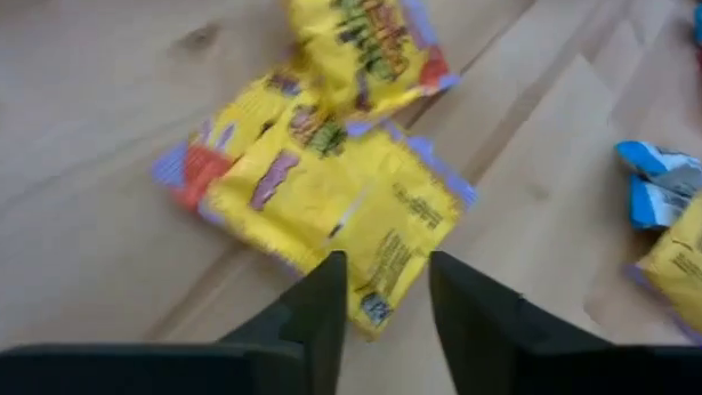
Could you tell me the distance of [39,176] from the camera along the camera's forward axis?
117 mm

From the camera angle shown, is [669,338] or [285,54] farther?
[669,338]

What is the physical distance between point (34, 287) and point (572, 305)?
22.8cm

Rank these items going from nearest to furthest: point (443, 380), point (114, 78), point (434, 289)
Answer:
point (434, 289) < point (114, 78) < point (443, 380)

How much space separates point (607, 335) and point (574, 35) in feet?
0.62

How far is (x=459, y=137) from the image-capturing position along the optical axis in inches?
7.34

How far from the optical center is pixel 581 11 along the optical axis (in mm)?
255

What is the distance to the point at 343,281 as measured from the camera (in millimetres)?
87

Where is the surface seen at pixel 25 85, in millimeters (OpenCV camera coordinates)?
(-105, -36, 121)

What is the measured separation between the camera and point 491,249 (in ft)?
0.59

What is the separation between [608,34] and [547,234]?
6.80 inches

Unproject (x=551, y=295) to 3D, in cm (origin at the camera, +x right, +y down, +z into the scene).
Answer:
(10.4, 5.0, 18.7)

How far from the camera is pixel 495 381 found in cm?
6.6

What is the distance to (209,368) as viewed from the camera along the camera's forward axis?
35 millimetres

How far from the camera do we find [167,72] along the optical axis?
0.14 m

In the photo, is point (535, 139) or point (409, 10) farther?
point (535, 139)

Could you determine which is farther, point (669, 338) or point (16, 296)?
point (669, 338)

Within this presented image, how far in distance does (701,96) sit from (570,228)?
21.2cm

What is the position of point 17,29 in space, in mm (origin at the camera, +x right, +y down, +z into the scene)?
(-110, -56, 124)

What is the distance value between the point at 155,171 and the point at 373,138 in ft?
0.26

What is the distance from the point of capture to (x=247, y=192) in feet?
0.41

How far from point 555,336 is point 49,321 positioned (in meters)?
0.13

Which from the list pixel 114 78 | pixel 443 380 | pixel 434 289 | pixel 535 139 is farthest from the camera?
pixel 535 139
